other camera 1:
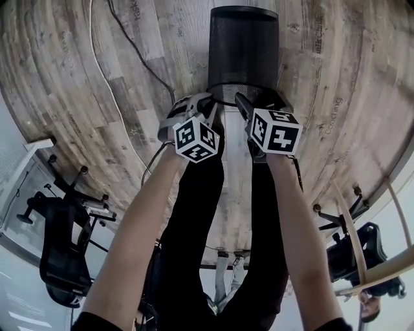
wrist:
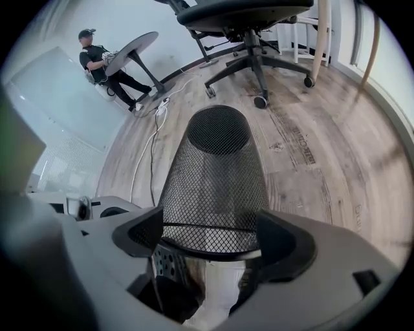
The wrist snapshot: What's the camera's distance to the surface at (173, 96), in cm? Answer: 88.8 centimetres
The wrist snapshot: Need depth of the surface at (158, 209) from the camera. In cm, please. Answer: 7.2 centimetres
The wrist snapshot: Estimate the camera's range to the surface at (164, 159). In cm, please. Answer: 48.9 centimetres
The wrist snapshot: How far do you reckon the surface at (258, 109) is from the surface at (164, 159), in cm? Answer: 52.4 centimetres
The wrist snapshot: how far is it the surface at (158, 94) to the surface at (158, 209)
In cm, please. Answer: 166.7 centimetres
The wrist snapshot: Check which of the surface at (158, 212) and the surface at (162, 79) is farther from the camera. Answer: the surface at (162, 79)
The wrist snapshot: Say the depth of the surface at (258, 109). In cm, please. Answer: 39.5 centimetres
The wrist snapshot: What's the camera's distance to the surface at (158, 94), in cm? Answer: 118.0 centimetres
